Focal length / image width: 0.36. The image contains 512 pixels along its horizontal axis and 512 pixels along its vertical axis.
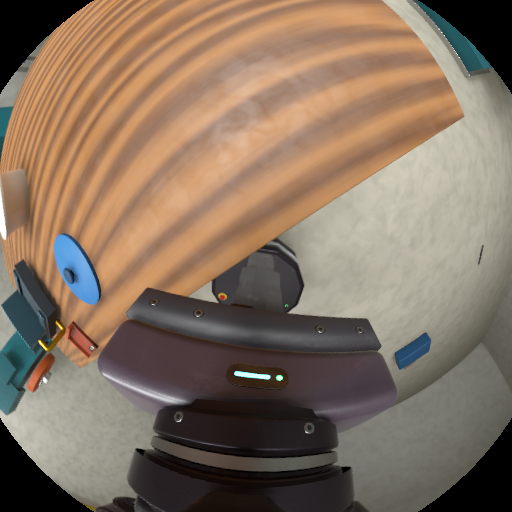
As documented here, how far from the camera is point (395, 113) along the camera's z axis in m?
0.12

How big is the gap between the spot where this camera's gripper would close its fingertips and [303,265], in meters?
1.08

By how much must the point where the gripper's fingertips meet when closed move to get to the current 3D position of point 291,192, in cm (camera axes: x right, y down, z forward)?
(3.2, -7.0, 1.0)

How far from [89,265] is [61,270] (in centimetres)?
14.1

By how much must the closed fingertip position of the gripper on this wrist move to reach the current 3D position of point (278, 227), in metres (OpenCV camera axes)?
(0.020, -0.036, 0.028)

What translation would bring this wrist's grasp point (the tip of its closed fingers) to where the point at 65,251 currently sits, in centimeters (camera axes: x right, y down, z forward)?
(-37.0, -1.5, 4.9)

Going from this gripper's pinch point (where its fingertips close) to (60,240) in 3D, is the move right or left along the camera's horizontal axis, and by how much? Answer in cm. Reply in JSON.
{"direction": "left", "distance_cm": 37.9}

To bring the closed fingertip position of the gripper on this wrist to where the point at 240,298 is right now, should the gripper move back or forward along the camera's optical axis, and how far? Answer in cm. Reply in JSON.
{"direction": "back", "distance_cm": 6.4}

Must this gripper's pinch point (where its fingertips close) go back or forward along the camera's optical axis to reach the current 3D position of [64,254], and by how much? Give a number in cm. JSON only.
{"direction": "forward", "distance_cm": 5.3}

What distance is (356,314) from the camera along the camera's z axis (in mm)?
1384

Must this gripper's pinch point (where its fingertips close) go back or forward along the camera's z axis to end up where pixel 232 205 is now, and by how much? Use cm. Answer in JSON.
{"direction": "forward", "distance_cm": 2.0}

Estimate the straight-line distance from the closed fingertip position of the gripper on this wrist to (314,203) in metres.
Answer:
0.08

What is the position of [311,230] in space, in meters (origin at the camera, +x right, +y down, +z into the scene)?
(0.342, -0.157, 1.082)

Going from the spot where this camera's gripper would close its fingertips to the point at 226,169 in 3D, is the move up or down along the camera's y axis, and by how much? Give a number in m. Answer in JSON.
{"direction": "up", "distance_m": 0.092}

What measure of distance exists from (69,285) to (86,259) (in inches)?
5.71

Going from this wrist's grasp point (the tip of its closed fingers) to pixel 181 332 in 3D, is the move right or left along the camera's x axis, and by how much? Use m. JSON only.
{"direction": "left", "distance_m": 0.031}

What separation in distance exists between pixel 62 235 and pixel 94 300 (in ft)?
0.48

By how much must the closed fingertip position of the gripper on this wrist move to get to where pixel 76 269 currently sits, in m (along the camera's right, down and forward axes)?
(-0.348, 0.020, 0.065)

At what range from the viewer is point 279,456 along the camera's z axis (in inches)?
0.86

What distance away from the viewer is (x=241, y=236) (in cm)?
19.8
